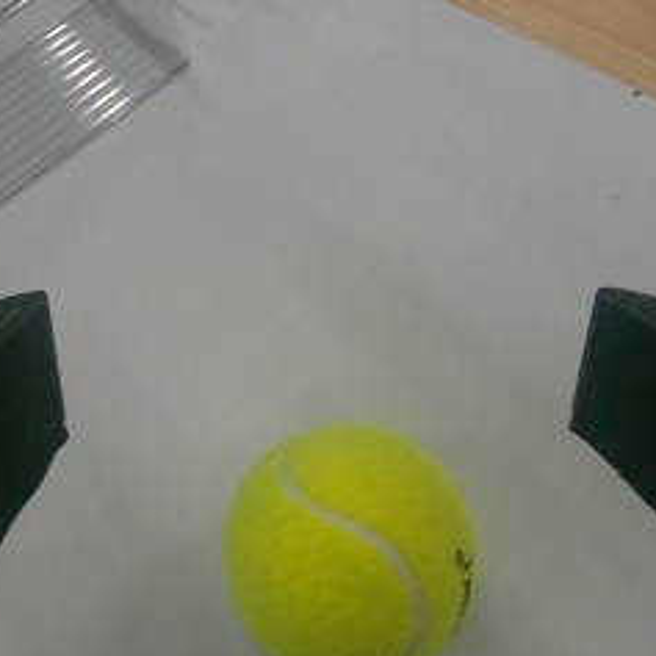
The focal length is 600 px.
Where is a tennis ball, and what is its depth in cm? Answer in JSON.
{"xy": [347, 535], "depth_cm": 13.4}
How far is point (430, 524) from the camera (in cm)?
13.9
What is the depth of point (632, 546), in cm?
18.0
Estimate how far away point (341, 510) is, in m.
0.136
